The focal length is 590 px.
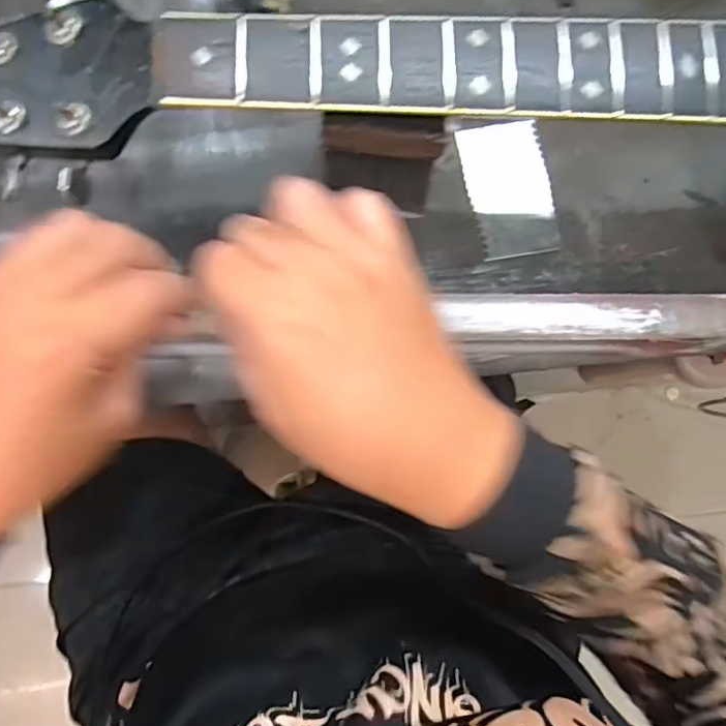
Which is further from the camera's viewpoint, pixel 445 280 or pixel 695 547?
pixel 445 280

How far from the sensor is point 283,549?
48.3 centimetres

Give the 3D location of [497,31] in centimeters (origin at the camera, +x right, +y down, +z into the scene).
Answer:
(6.5, -15.6, 28.7)

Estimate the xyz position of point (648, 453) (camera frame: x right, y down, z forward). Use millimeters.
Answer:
(544, 175, 1105)

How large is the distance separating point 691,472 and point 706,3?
2.839 feet

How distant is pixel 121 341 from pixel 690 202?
369 mm

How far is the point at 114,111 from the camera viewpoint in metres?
0.282

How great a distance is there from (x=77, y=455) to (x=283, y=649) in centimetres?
17.5

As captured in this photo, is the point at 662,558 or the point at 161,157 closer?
the point at 662,558

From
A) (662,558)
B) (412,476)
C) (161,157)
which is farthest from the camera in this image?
(161,157)

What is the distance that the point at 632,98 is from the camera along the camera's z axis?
0.934ft

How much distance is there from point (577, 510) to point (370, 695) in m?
0.135

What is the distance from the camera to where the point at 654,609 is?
27.8 centimetres

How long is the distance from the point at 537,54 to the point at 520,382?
2.991 ft

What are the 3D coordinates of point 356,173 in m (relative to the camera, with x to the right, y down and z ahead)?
(-0.003, -0.108, 0.346)

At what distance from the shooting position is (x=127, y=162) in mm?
371

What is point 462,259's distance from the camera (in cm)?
38.3

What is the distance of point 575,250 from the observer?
1.272 feet

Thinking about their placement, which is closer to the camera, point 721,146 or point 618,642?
point 618,642

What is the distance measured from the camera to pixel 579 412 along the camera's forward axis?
1.157 m

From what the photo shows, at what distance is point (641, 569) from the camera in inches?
10.60

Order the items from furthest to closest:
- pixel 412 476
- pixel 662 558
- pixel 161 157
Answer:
pixel 161 157, pixel 662 558, pixel 412 476
